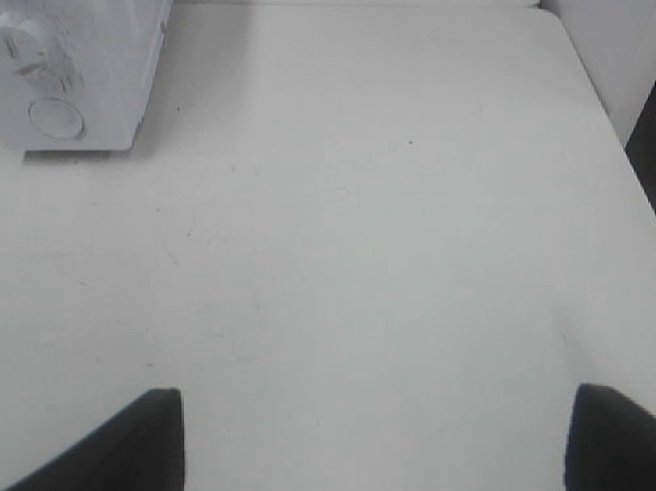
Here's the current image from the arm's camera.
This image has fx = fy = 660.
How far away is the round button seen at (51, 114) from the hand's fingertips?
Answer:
The gap from the gripper tips to the round button seen at (51, 114) is around 44.3 centimetres.
